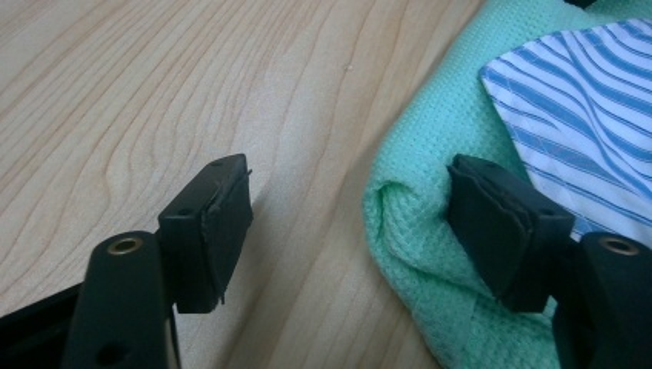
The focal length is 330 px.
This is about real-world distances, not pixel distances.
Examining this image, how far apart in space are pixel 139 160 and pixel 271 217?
0.05 metres

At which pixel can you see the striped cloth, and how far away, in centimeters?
(585,100), 9.8 centimeters

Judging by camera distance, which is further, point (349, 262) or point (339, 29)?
point (339, 29)

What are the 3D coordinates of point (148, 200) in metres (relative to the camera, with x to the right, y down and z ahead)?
(-0.057, 0.005, 0.107)

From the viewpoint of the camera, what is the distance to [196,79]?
0.13 metres

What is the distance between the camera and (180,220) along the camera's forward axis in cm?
6.4

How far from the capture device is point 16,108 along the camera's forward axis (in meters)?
0.12

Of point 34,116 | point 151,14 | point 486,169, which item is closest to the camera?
point 486,169

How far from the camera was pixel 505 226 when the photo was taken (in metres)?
0.07

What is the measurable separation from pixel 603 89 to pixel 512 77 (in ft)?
0.12

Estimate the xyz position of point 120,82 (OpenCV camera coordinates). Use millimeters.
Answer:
(-78, -39, 125)

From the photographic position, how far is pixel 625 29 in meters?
0.11

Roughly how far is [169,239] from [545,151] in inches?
3.73

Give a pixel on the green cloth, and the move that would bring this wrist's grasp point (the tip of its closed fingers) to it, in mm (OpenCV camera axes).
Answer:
(431, 191), offset (18, 0, -24)

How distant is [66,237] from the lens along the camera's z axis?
0.10 m

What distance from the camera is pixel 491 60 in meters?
0.10

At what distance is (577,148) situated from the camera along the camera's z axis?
89mm

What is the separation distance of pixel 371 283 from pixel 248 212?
4.2cm

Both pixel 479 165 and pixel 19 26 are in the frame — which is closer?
pixel 479 165
